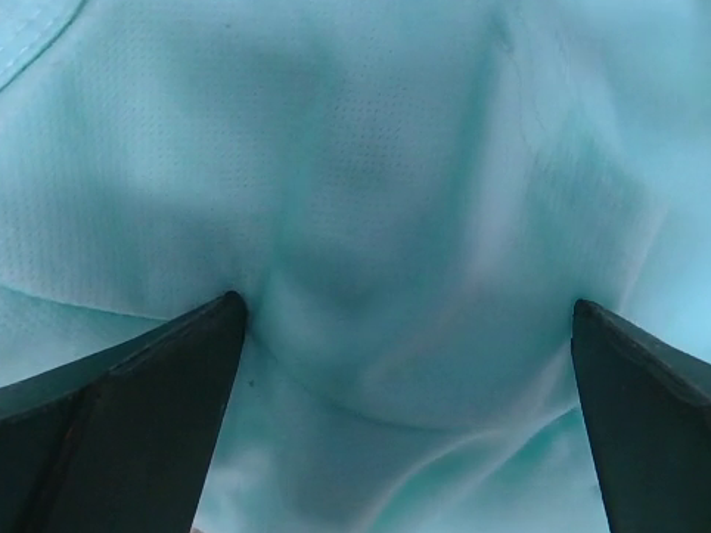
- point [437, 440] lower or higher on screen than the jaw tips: lower
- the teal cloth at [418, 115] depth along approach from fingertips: 0.028 m
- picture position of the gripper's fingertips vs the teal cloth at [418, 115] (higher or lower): lower
